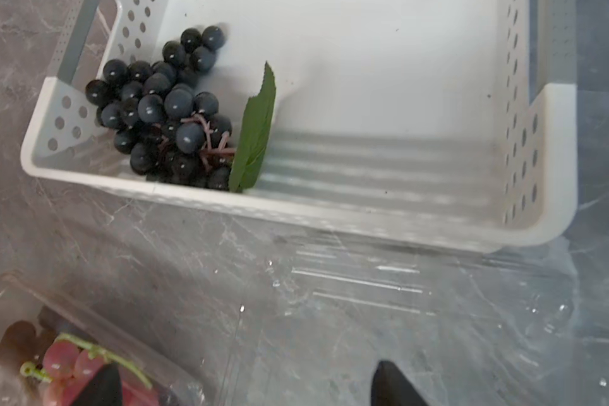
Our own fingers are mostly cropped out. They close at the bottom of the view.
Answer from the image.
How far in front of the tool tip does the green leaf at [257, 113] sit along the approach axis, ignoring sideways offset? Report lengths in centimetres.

17.0 centimetres

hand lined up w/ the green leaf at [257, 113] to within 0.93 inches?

yep

